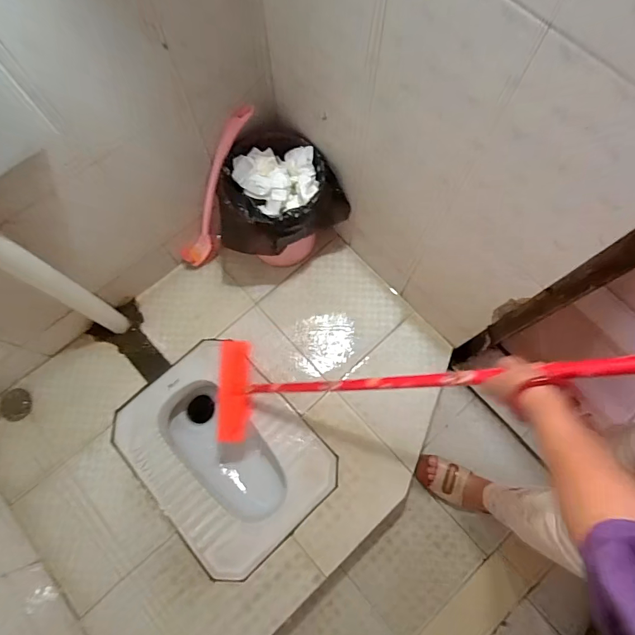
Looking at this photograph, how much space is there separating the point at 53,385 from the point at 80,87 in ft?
2.280

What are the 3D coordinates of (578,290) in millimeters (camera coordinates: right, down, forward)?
(413, -42, 623)

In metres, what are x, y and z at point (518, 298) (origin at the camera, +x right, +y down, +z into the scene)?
(0.345, -0.031, 0.673)

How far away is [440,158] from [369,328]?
50.8 cm

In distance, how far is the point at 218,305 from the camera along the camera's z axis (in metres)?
1.040

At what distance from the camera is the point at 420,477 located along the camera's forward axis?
1.028m

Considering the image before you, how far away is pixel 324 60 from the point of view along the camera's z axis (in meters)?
0.666

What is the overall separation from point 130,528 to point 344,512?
1.601 ft

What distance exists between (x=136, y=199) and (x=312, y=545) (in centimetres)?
84.9

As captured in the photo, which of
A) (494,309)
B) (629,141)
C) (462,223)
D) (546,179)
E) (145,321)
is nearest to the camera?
(629,141)

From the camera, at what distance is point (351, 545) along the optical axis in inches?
34.02

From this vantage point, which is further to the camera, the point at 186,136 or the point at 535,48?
the point at 186,136

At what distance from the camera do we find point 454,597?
0.955 meters

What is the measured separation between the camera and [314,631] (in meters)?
0.931

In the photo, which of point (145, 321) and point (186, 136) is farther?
point (145, 321)

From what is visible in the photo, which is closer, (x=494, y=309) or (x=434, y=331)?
(x=494, y=309)

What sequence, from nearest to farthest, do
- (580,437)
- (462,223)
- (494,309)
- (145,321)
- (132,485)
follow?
(580,437) → (462,223) → (494,309) → (132,485) → (145,321)

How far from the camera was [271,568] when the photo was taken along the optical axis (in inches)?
33.12

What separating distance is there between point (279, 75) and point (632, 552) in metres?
0.873

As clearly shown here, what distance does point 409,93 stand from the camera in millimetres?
557

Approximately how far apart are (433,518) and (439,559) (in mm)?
101

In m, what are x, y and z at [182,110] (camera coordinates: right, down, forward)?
(-0.253, -0.386, 0.743)

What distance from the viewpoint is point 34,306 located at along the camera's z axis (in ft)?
2.642
